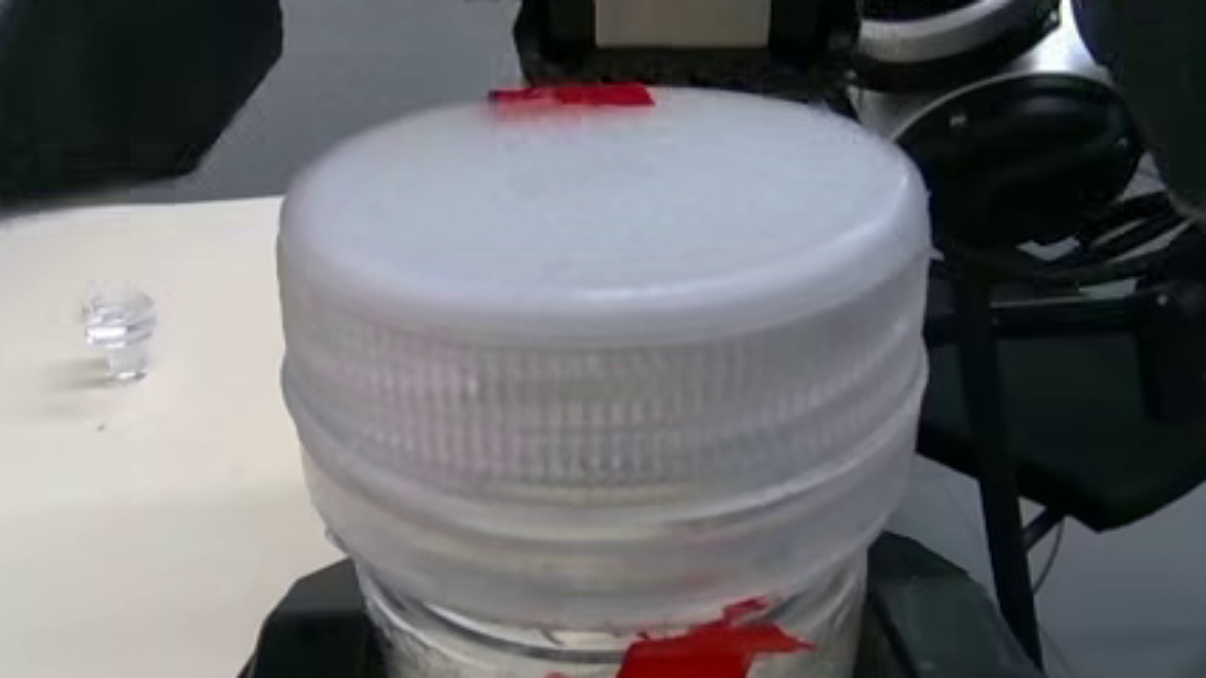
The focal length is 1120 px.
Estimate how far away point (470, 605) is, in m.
0.061
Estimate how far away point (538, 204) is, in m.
0.060
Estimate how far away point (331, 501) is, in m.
0.063
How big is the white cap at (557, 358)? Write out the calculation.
Real size ≈ 3.5 cm
Endpoints: (286, 358), (924, 358)
Size in pixels = 924 − 286 = 638 px
